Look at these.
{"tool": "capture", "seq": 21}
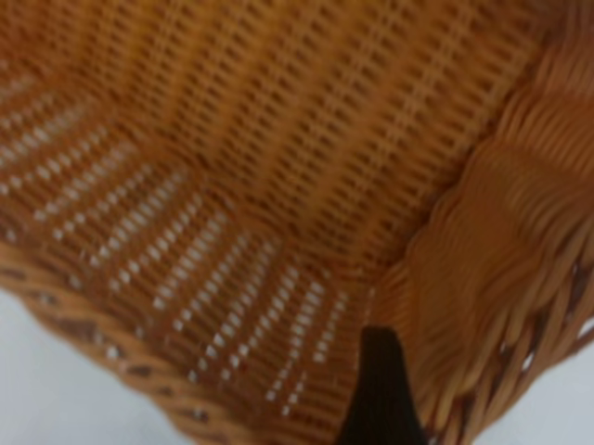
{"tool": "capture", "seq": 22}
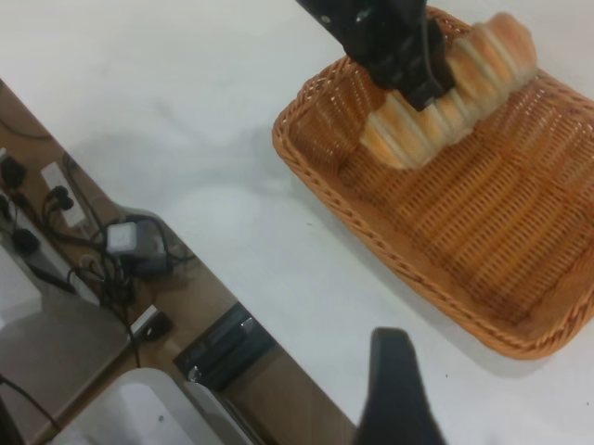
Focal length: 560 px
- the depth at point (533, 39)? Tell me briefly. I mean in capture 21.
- Close to 18.7 cm.
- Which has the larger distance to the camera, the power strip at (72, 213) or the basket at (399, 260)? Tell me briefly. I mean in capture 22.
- That would be the power strip.
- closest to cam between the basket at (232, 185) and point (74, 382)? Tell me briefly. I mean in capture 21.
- The basket at (232, 185), by the look of it.
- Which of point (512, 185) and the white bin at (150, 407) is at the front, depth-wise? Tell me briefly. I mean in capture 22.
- It looks like point (512, 185) is nearer.
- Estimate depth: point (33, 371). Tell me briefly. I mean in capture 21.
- The camera is 29.4 cm from point (33, 371).
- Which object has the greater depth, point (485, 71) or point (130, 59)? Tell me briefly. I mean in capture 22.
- Point (130, 59) is further away.
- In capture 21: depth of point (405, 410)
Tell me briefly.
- Its depth is about 9.3 cm.
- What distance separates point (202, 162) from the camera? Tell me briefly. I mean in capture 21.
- I'd estimate 23.2 cm.
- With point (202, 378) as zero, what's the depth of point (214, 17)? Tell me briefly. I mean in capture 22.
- About -63.0 cm.
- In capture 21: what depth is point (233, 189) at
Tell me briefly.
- It's 23.2 cm away.
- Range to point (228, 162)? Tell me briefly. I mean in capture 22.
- Its depth is about 59.0 cm.
